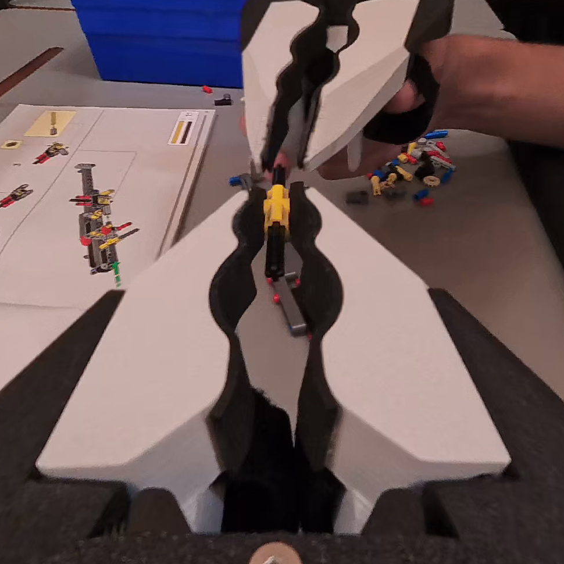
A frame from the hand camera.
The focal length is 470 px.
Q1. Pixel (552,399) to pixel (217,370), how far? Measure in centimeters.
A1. 5.4

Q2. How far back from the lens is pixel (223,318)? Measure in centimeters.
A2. 9.3

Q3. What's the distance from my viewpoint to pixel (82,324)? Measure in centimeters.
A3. 8.8

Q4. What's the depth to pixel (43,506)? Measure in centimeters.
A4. 6.2

